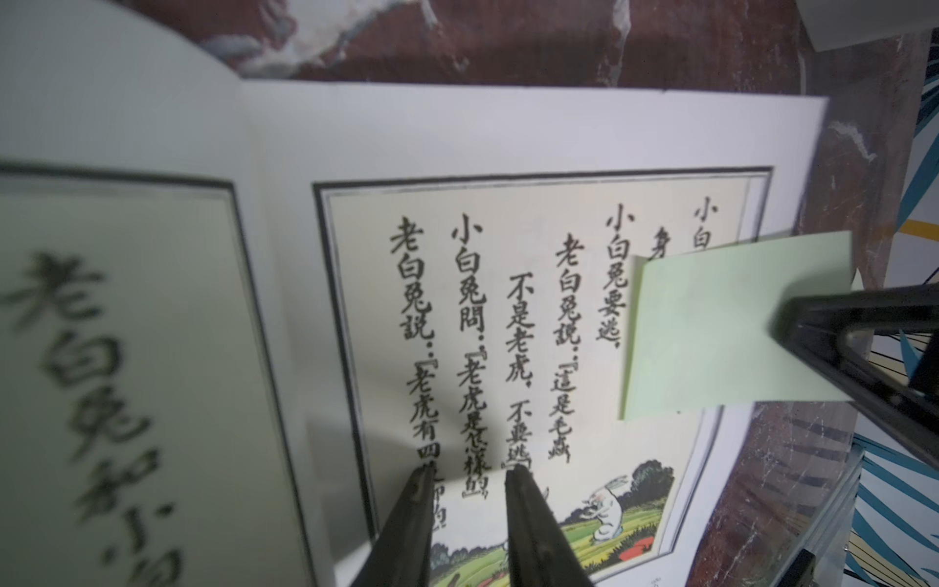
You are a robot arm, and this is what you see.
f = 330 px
Q1. Up or down from the gripper's aim in the wrist cam: how far to the pale green sticky note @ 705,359 in mm? Tell me briefly.
A1. Approximately 15 millimetres up.

Q2. How far must I translate sideways so my jaws align with the book @ 314,280 in mm? Answer in a sentence.
A2. It comes to 35 millimetres left.

Q3. how far is the pale green sticky note in front of gripper along the direction its pointing
(Unit: mm) Tell me briefly.
A3. Around 32 millimetres forward.

Q4. How far left/right must the TCP travel to sit in line with the pale green sticky note in mm? Tell me briefly.
A4. 85 millimetres right, roughly.

Q5. Does the robot need to move its hand up or down, as its camera sees things, to point at the book @ 314,280? Answer in a sentence.
A5. Shift up.

Q6. Compute the depth of the book @ 314,280 in camera coordinates. (Unit: mm) Answer in a sentence.
A6. That's 74 millimetres.

